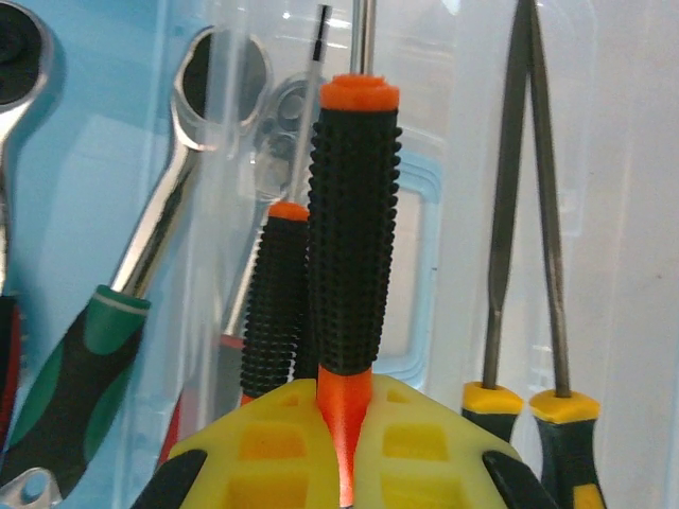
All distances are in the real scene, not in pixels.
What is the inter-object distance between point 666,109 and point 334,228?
278 mm

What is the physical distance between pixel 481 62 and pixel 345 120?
0.654 ft

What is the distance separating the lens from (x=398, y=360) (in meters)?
0.224

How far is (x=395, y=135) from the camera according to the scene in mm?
68

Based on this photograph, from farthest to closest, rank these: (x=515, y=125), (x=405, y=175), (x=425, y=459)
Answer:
(x=405, y=175) > (x=515, y=125) > (x=425, y=459)

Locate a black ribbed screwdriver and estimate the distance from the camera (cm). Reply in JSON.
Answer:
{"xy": [353, 223], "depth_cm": 6.9}

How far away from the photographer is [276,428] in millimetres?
72

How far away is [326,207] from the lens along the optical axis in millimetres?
70

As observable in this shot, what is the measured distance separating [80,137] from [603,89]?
283 millimetres

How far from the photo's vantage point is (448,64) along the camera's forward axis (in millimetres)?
225

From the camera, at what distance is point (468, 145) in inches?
8.97

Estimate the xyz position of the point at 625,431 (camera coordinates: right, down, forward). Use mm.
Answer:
(172, 106, 247)

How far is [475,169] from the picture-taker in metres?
0.229

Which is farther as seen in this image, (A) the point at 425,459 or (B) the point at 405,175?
(B) the point at 405,175

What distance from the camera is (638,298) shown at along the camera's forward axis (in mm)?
246

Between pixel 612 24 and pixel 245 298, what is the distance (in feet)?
0.866

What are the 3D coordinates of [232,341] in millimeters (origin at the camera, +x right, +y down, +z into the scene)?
(-31, 26, 123)

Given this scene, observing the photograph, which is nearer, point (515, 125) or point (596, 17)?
point (515, 125)
